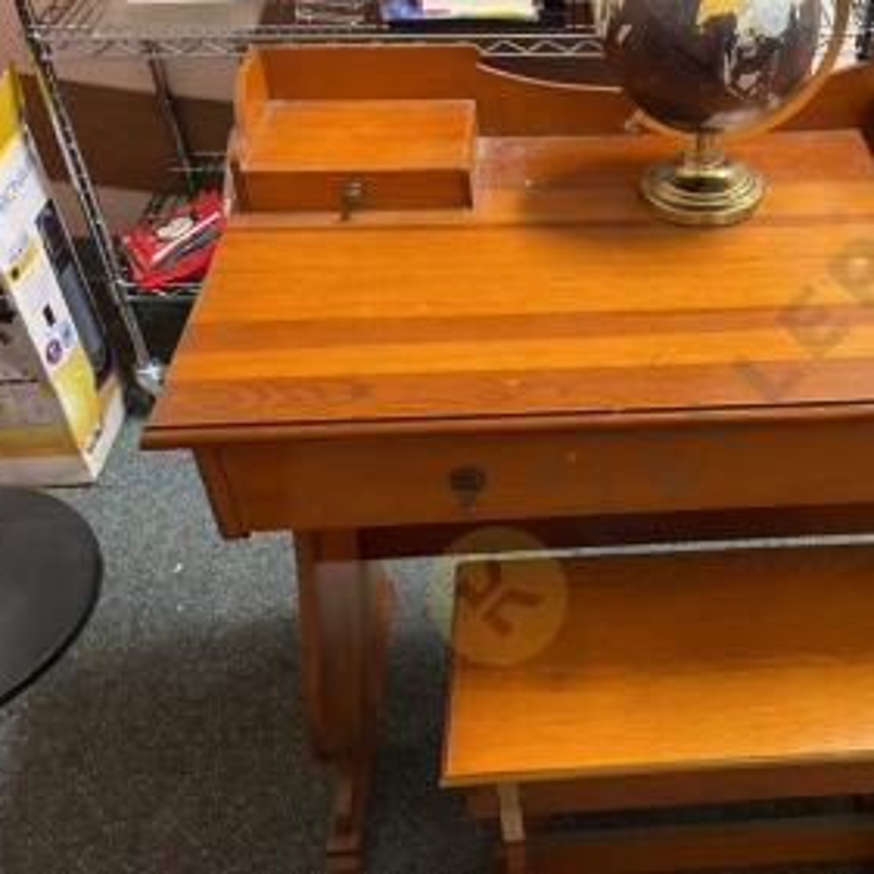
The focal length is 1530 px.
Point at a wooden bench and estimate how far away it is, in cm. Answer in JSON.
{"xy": [735, 704], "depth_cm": 161.1}
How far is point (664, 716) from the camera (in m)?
1.595
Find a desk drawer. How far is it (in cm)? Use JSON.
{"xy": [695, 464], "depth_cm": 148.7}
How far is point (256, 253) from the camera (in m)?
1.574
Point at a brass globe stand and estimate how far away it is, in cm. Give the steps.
Location: (701, 185)
Edge pixels: (642, 181), (763, 188)
Apparent size = √((763 − 642)² + (188 − 181)²) = 121 px
True size ≈ 13.0 cm
Depth = focal length × true size / apparent size = 1530 × 13.0 / 121 = 164.4 cm
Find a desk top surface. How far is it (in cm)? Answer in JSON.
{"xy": [688, 309], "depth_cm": 152.1}
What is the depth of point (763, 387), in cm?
143.4
